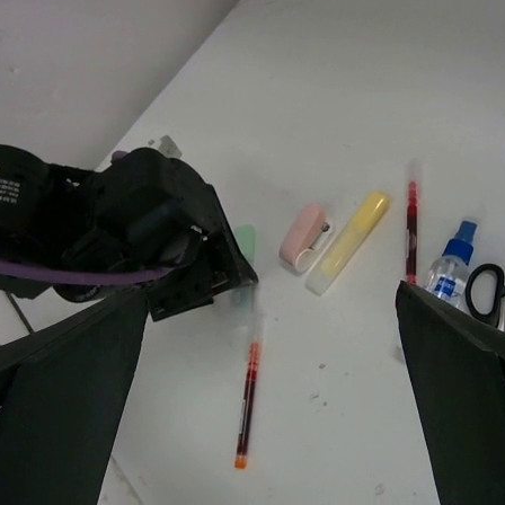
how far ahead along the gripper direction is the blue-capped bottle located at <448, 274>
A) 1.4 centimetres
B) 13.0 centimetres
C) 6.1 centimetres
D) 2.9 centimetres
B) 13.0 centimetres
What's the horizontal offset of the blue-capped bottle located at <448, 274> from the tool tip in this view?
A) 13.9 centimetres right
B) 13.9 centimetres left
A) 13.9 centimetres right
